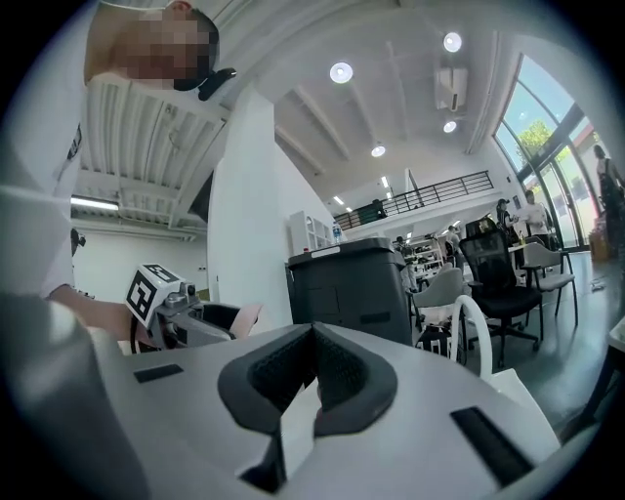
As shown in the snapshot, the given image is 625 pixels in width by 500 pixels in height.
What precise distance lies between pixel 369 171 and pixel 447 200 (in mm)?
3044

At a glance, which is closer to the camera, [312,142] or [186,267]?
[186,267]

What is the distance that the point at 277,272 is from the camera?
0.65 meters

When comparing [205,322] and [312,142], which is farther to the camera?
[312,142]

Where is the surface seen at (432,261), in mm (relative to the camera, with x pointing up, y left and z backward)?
(-333, -4351, -4556)

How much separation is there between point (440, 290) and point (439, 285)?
0.134 feet

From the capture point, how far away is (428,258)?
4.61 meters

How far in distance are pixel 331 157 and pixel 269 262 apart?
6175 millimetres

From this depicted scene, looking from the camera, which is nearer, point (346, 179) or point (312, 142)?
point (312, 142)

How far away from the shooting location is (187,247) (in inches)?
121.58

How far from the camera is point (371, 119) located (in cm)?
358.0

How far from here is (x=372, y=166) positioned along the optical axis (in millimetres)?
5001

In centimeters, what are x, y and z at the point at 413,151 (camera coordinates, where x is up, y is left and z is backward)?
(371.9, -370.9, -422.1)

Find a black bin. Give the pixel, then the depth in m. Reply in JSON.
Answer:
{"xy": [356, 289], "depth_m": 0.576}

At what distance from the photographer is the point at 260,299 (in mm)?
557

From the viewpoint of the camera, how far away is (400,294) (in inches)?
21.87

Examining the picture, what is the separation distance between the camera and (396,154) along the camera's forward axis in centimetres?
448.4

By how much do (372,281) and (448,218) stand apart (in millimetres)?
5980
